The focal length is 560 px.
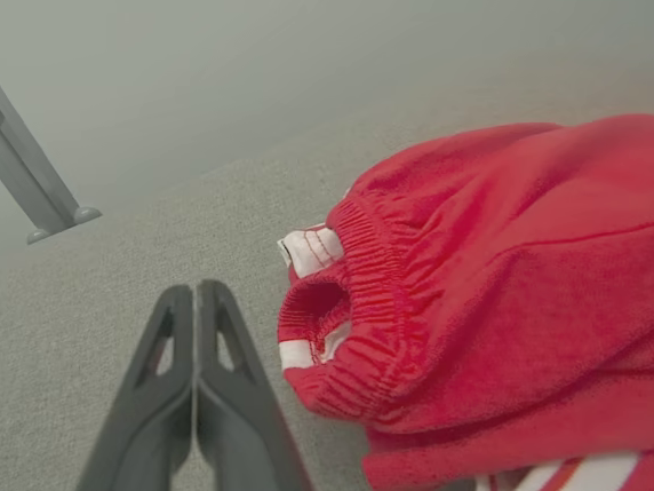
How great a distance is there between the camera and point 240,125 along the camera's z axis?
719 millimetres

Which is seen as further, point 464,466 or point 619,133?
point 619,133

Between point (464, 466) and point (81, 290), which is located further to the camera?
point (81, 290)

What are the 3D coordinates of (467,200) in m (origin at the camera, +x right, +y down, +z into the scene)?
(0.047, -0.016, 0.213)

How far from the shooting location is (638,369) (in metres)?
0.167

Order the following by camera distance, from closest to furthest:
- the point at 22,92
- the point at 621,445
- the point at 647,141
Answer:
the point at 621,445 → the point at 647,141 → the point at 22,92

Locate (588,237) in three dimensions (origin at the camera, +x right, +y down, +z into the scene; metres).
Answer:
(0.066, -0.002, 0.166)

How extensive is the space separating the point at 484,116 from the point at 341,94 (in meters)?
0.347

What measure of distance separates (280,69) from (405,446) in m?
0.590

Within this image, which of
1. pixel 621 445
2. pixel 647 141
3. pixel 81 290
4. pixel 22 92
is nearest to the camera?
pixel 621 445

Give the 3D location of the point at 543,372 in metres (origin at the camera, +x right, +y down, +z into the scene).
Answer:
(0.054, 0.033, 0.161)

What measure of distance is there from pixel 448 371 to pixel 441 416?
0.039 feet

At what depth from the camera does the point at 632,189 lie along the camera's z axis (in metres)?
0.193

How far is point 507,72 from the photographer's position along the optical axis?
44.5 centimetres

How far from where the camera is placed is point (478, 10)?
0.698 m

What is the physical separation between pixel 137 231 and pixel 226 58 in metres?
0.341

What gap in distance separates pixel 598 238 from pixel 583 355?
3.0 centimetres

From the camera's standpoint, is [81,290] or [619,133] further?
[81,290]

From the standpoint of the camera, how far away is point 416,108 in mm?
436

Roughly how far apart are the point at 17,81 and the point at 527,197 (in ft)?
2.078

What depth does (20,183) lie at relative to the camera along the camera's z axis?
0.694 metres

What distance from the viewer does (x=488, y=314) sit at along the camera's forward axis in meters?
0.165

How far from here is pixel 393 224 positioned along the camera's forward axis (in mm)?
219
